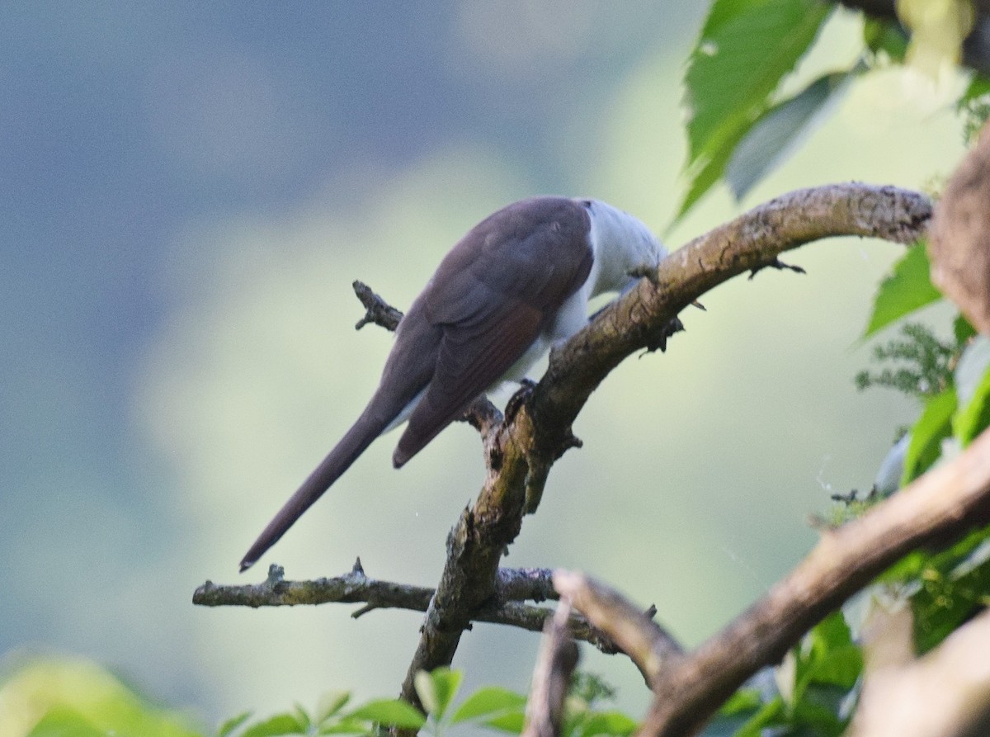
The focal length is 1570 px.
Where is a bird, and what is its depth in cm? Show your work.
Position in the image: (484, 324)
Opposite edges: (241, 562), (615, 208)
Span in the image = √((615 - 241)² + (562 - 208)²) = 515 px
Physical span ≈ 23.0 cm
Depth = focal length × physical span / span in the image = 1570 × 23.0 / 515 = 70.1 cm
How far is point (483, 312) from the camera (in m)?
0.693
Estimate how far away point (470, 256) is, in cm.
71.4
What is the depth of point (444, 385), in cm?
66.5
